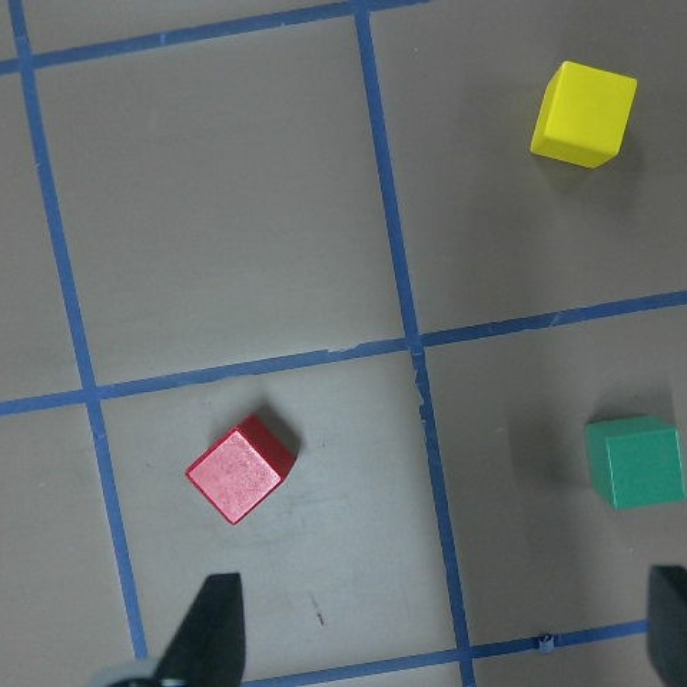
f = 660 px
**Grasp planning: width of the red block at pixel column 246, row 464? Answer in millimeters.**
It measures about 61 millimeters.

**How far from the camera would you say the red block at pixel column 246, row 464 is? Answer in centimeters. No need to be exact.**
The camera is 44 centimeters from the red block at pixel column 246, row 464.

